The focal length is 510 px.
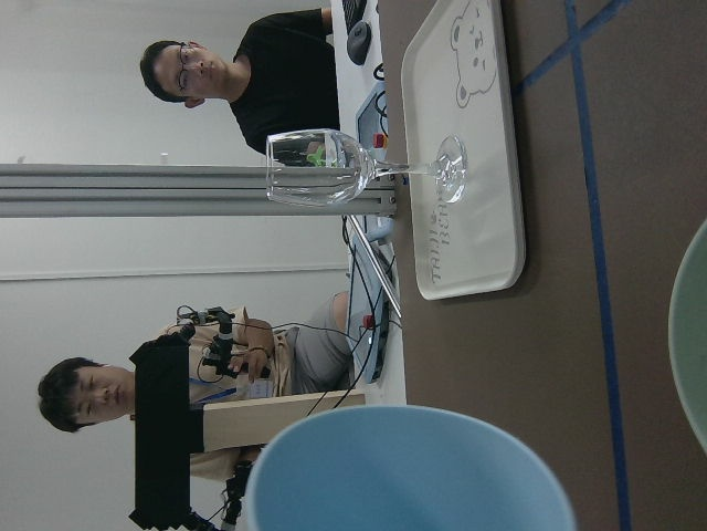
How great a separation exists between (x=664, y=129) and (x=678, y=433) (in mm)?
173

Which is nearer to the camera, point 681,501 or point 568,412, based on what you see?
point 681,501

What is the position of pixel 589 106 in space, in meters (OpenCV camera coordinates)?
(0.161, -0.111, 0.352)

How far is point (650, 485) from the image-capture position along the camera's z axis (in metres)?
0.312

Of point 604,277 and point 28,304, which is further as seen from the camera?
point 28,304

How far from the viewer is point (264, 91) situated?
5.719ft

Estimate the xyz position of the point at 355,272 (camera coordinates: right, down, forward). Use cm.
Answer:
(0.3, 1.0, 125.9)

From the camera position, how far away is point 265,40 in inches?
68.52

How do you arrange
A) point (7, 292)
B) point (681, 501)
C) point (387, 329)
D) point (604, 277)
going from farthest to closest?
point (7, 292)
point (387, 329)
point (604, 277)
point (681, 501)

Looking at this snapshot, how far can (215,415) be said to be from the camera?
4.016 ft

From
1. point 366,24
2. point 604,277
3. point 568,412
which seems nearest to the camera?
point 604,277

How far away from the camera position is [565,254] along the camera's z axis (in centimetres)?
38.2

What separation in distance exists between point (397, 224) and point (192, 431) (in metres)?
0.790

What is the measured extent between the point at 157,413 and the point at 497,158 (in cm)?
102.3

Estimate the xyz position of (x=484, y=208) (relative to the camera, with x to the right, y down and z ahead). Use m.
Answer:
(0.124, -0.057, 0.491)

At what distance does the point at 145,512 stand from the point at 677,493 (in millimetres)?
1164

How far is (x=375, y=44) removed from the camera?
3.776 ft

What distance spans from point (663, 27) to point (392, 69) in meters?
0.478

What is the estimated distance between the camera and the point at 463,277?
0.535 meters

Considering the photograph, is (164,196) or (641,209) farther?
(164,196)

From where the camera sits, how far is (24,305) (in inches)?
91.97

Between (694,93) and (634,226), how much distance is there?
3.19 inches

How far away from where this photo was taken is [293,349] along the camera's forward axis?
172.9 cm
